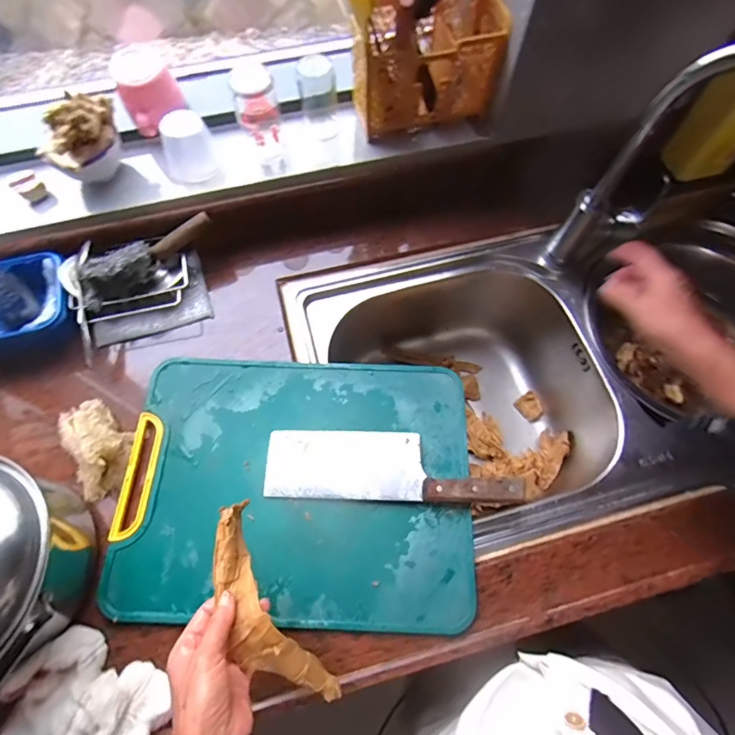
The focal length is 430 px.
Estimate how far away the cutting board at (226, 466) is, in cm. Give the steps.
Edges: (111, 524), (471, 524)
True size across the view ≈ 42.2 cm
Size in the image = 471 − 111 = 360 px
Distance = focal length × true size / size in the image = 430 × 42.2 / 360 = 50.4 cm
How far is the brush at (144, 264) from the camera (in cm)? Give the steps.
Edges: (78, 276), (210, 222)
True size across the view ≈ 19.0 cm
Size in the image = √((210 − 78)² + (276 − 222)²) = 143 px
Distance = focal length × true size / size in the image = 430 × 19.0 / 143 = 57.1 cm
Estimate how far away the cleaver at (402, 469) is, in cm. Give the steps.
Edges: (265, 473), (523, 481)
True size across the view ≈ 30.0 cm
Size in the image = √((523 − 265)² + (481 − 473)²) = 258 px
Distance = focal length × true size / size in the image = 430 × 30.0 / 258 = 50.0 cm
